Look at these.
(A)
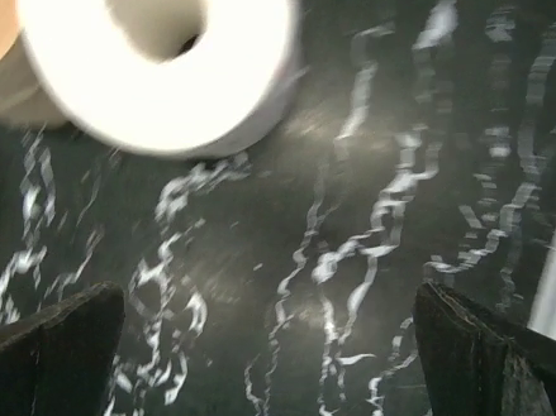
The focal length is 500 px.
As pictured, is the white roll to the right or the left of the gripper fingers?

Left.

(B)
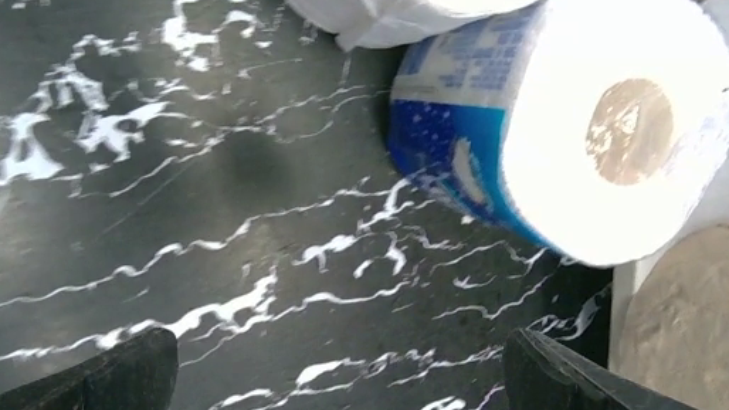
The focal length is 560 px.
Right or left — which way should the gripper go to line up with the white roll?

Right.

